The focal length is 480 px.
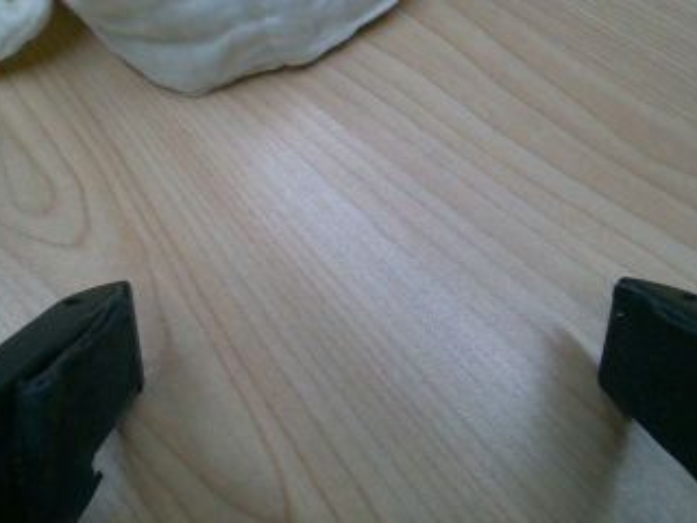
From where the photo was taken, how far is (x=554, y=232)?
4.49 inches

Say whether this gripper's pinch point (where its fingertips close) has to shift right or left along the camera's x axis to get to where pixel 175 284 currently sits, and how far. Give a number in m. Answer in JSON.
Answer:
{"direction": "left", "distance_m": 0.042}

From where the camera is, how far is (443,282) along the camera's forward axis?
107 mm

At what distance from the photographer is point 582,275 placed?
0.358 feet

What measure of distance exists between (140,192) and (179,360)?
1.75 inches

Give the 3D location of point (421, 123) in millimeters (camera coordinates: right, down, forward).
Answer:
(19, -37, 128)

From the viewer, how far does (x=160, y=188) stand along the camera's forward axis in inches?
4.51

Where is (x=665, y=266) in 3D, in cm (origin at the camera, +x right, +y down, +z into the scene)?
(7.2, 0.1, 11.1)

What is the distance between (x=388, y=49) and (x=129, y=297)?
0.346ft

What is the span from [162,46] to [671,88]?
0.141 metres

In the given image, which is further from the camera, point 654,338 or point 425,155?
point 425,155

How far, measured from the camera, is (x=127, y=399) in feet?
0.263

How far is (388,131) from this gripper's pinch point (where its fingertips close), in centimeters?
4.3

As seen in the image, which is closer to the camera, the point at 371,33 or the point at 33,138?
the point at 33,138

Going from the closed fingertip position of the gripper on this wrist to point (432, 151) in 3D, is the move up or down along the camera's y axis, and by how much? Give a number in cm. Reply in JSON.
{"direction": "up", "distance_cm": 3.5}

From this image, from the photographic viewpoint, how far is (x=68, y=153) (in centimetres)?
11.8

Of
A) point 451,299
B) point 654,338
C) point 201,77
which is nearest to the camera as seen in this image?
point 654,338

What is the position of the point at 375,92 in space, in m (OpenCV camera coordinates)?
(0.007, -0.047, 0.132)

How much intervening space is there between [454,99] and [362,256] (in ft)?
0.183

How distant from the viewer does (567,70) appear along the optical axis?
5.47 inches

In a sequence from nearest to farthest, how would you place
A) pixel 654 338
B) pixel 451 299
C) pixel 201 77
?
pixel 654 338
pixel 451 299
pixel 201 77

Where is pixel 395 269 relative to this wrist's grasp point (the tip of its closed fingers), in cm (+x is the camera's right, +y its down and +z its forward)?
(0.7, -0.5, -0.5)

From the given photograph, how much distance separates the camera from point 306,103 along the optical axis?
129 millimetres

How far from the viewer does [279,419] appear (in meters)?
0.092

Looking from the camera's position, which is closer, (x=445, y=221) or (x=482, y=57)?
(x=445, y=221)

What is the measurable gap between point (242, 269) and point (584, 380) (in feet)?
0.248

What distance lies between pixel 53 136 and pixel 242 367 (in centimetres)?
8.2
